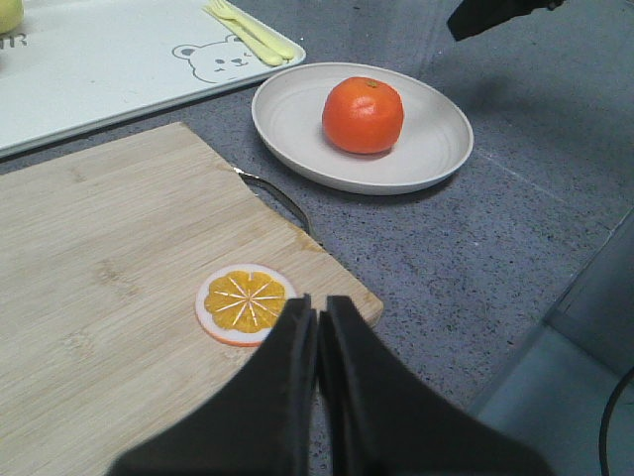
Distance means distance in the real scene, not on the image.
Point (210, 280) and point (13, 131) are 0.24 m apart.
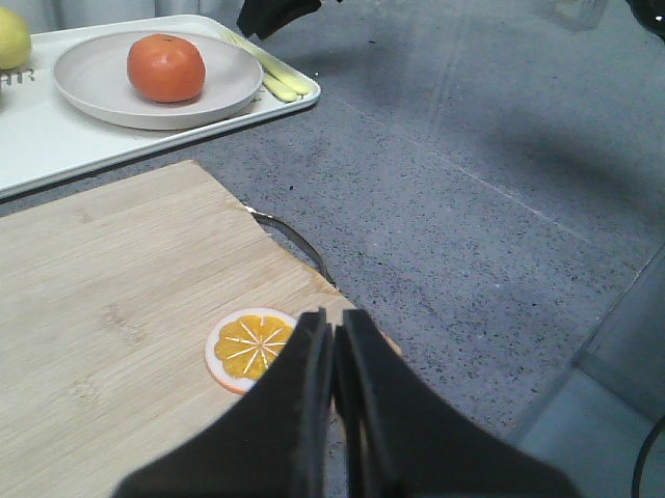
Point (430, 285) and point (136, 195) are 0.23 m apart.
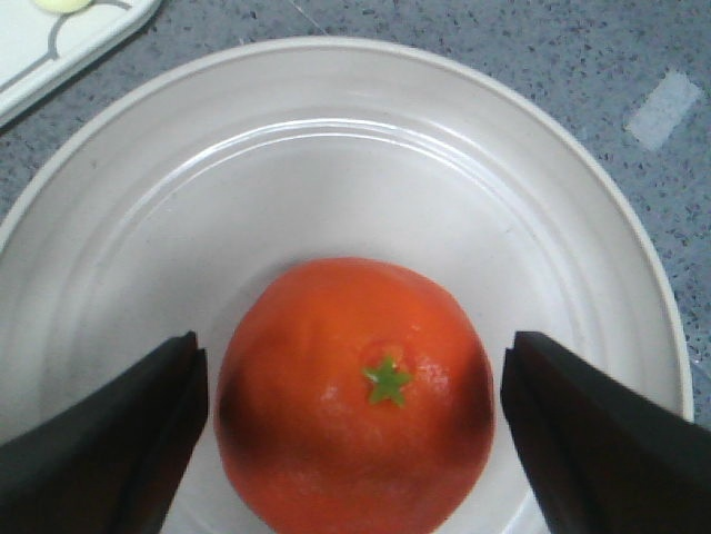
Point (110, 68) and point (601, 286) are 0.18 m apart.
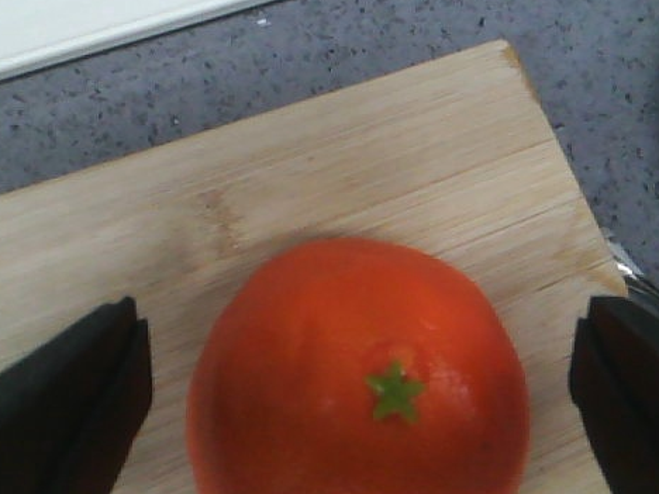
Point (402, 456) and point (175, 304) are 0.08 m apart.
